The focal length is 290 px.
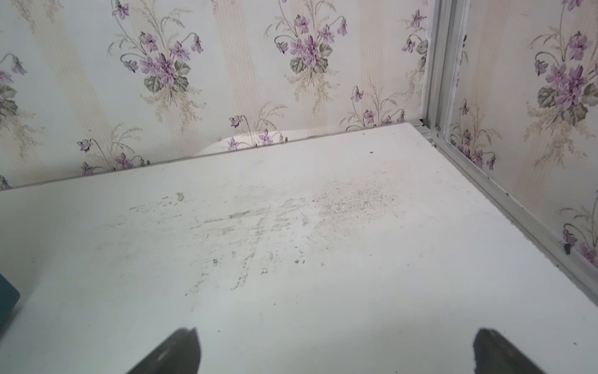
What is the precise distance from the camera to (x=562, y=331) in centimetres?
18.6

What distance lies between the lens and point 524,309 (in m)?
0.20

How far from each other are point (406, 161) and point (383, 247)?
16.4 cm

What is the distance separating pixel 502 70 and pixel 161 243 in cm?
47.2

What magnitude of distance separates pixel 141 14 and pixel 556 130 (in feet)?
1.87

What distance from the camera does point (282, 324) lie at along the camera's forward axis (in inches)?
8.85

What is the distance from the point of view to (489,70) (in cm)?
38.8

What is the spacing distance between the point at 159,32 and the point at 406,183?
0.42 metres

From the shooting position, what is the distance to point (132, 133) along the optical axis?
516 millimetres

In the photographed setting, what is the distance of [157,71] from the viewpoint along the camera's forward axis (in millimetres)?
478

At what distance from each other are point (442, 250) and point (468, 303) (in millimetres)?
51

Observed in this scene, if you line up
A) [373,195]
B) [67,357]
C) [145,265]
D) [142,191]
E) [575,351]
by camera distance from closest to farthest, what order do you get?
1. [575,351]
2. [67,357]
3. [145,265]
4. [373,195]
5. [142,191]

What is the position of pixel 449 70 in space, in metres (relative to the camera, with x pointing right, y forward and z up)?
(0.261, 0.468, 0.188)

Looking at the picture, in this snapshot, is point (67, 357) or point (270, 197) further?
point (270, 197)

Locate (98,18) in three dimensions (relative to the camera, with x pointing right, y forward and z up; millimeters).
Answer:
(-282, 438, 224)

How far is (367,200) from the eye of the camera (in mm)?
326

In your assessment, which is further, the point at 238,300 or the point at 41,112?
the point at 41,112

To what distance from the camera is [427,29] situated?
477mm

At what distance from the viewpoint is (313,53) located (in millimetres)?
490

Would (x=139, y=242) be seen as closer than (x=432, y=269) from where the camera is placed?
No

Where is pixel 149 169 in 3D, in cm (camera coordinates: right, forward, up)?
(-21.2, 44.0, 2.4)

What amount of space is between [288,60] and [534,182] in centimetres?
40.4

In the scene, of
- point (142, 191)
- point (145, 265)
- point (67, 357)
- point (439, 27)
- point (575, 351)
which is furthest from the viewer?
point (439, 27)
